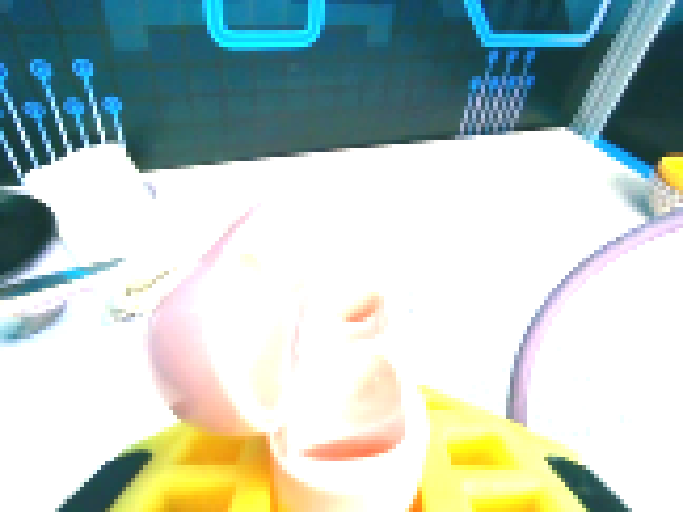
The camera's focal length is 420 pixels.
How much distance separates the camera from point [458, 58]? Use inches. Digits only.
23.2

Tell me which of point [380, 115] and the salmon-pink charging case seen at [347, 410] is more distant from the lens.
point [380, 115]

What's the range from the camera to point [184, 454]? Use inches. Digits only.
2.6

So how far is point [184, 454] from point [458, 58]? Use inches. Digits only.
25.2

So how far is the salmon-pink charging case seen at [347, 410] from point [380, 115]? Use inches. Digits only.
23.0

